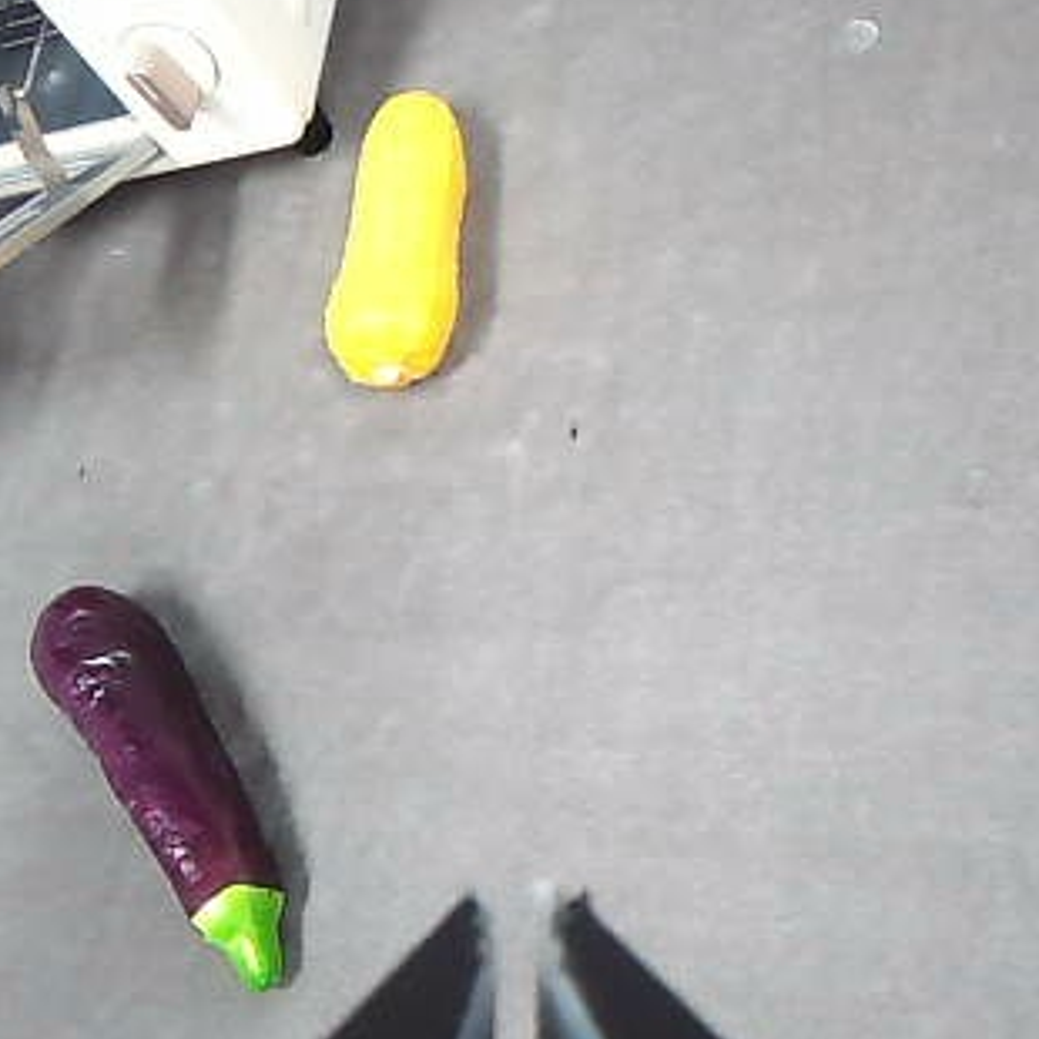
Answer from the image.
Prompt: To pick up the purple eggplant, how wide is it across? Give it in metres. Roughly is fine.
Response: Around 0.04 metres.

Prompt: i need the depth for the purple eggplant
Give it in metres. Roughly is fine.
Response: Around 0.52 metres.

